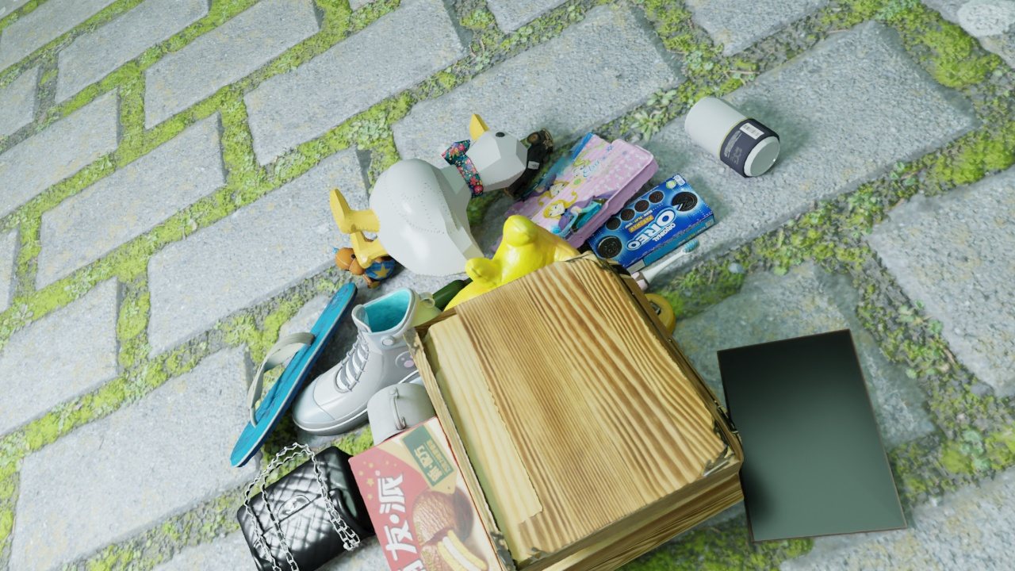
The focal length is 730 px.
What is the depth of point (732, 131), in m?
0.899
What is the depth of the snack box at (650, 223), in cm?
93.0
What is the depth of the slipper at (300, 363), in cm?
99.6
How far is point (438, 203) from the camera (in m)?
0.884
